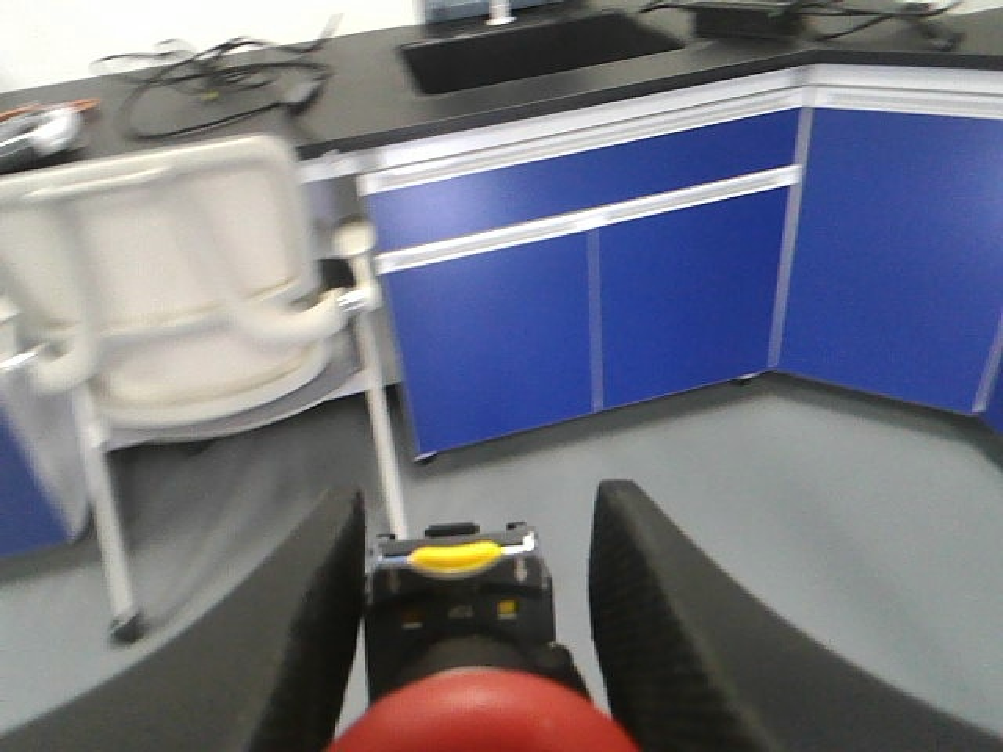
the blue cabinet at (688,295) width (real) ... 35.9 centimetres.
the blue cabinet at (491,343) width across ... 36.4 centimetres.
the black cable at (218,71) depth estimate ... 158.4 centimetres.
